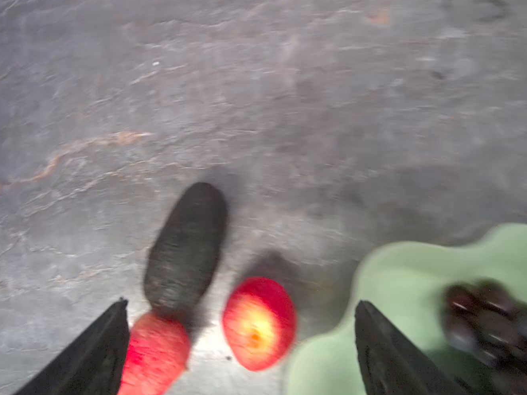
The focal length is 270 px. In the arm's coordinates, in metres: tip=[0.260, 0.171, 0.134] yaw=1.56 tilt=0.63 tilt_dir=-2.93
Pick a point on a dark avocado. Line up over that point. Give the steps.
Dark avocado: at (185, 251)
Where the gripper would land: (262, 254)
Error right in the image: about -0.048 m
Error up in the image: about 0.008 m
Image right, in the arm's axes = (cos(yaw), sin(yaw)) = (cos(1.56), sin(1.56)) = (0.011, 1.000)
Image up, in the arm's axes = (-sin(yaw), cos(yaw)) = (-1.000, 0.011)
Move = error right * image right + error up * image up = -0.048 * (0.011, 1.000) + 0.008 * (-1.000, 0.011) = (-0.009, -0.048) m
Target = tip + move = (0.260, 0.171) + (-0.009, -0.048) = (0.251, 0.123) m
Length of the move = sqrt((-0.009)^2 + (-0.048)^2) = 0.049 m
Lined up already (within 0.02 m)? 0.049 >= 0.02, so no
